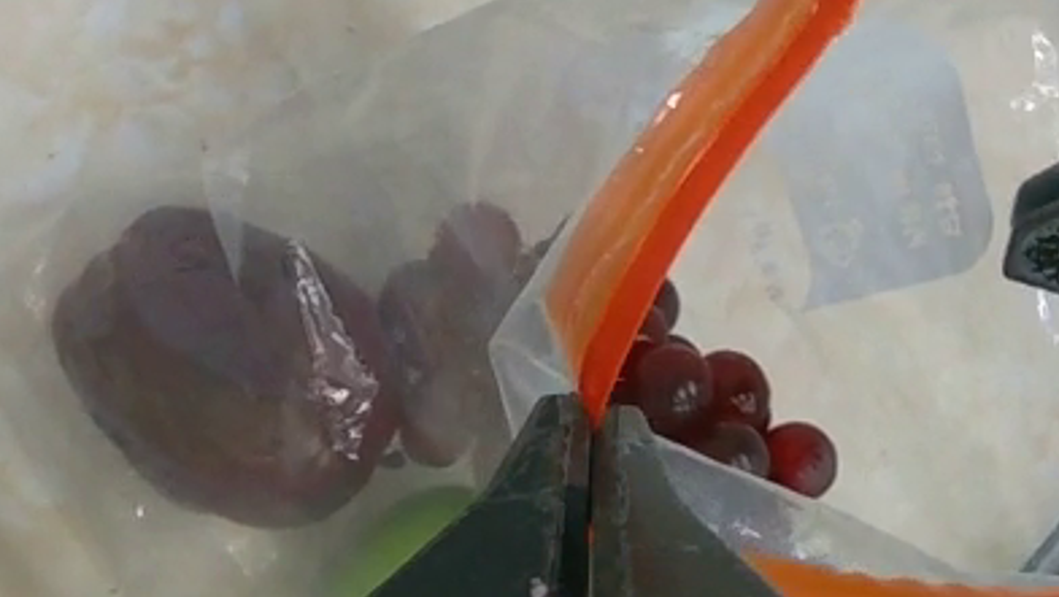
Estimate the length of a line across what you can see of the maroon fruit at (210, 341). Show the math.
Real span ≈ 9.5 cm
Opposite edges: (115, 246), (357, 488)
Span in pixels = √((357 - 115)² + (488 - 246)²) = 342 px
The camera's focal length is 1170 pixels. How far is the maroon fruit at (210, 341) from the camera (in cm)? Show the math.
Distance from the camera = focal length × real span / span in pixels = 1170 × 9.5 / 342 = 32.5 cm
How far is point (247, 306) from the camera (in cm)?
32.2
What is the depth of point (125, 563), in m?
0.310
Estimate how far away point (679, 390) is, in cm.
24.3
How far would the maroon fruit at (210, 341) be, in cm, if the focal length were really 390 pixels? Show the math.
Distance from the camera = focal length × real span / span in pixels = 390 × 9.5 / 342 = 10.8 cm
